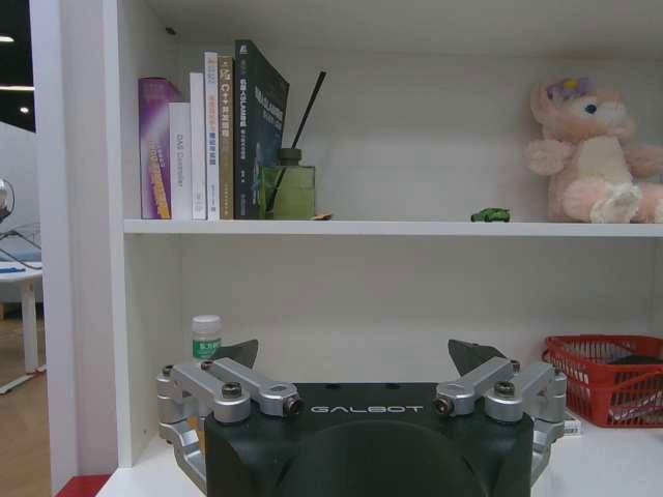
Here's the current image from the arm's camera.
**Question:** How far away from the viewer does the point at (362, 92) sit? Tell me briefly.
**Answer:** Around 30.4 inches.

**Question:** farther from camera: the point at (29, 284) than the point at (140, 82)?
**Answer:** Yes.

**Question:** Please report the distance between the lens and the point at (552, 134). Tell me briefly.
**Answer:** 28.9 inches or so.

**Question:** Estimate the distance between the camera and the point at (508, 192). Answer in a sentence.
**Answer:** I'd say 31.7 inches.

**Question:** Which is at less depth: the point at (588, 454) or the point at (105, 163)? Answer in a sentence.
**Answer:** The point at (588, 454) is closer.

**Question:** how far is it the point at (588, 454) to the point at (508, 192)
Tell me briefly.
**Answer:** 18.5 inches

